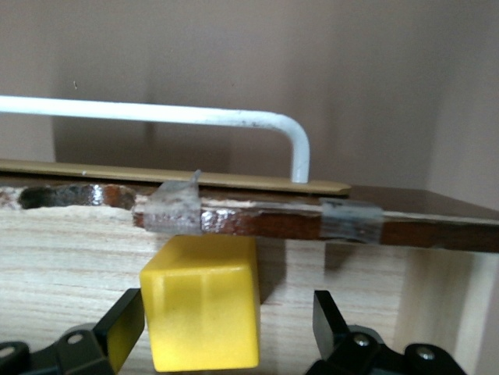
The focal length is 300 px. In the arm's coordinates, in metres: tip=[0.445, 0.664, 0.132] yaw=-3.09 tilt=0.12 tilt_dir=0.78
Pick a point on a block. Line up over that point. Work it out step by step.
Block: pixel (203, 313)
Where the gripper would land: (231, 298)
Gap right in the image ≈ -0.007 m
Gap up in the image ≈ 0.013 m, after correcting for the viewing angle (in raw pixels, the point is below the landing spot)
Image right, in the arm's axes = (cos(yaw), sin(yaw)) = (cos(-3.09), sin(-3.09)) = (-0.999, -0.052)
Image up, in the arm's axes = (-sin(yaw), cos(yaw)) = (0.052, -0.999)
Move = gap right × image right + gap up × image up = -0.007 × (-0.999, -0.052) + 0.013 × (0.052, -0.999) = (0.008, -0.013) m
Target = tip + move = (0.445, 0.664) + (0.008, -0.013) = (0.453, 0.651) m
Length of the move = √(0.008² + (-0.013)²) = 0.015 m
Already lined up (within 0.02 m)? 0.015 < 0.02, so yes
